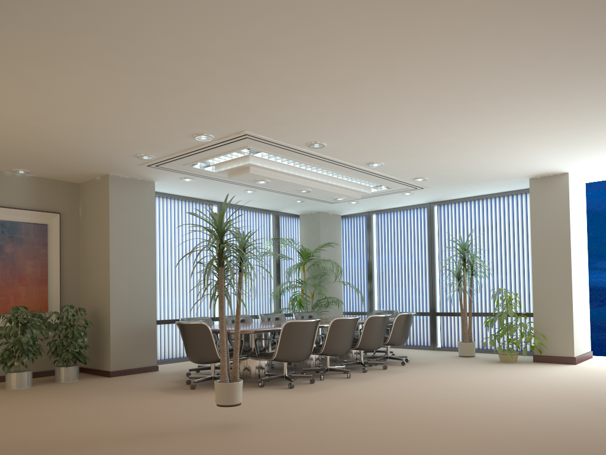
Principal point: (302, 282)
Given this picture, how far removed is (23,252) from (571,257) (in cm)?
840

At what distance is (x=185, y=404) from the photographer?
562 cm

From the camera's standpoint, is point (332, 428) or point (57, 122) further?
point (57, 122)

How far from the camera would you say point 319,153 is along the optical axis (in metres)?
6.92

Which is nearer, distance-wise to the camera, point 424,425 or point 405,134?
point 424,425

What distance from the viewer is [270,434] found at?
4340mm

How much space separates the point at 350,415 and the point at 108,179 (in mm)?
5242

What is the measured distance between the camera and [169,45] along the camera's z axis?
3.93 m

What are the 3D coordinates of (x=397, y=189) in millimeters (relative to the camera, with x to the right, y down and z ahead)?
(1694, -1681, 9365)

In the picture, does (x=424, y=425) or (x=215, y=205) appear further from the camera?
(x=215, y=205)

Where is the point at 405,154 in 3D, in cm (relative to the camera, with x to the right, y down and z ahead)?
(139, -174, 706)

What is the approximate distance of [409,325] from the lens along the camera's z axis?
28.2 ft

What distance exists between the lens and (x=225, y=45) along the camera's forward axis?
3932 millimetres

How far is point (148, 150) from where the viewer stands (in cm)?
667

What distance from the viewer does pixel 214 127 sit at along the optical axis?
5.82m

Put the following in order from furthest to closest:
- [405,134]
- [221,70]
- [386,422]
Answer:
[405,134]
[386,422]
[221,70]

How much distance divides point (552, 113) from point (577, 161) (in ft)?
8.05

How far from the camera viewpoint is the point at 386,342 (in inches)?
333

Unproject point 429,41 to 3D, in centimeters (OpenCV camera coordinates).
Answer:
(95, -182, 393)

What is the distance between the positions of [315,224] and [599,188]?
26845mm

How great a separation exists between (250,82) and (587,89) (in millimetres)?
3164

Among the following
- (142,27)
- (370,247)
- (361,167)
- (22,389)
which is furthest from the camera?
(370,247)

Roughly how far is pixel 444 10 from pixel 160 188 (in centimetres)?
642
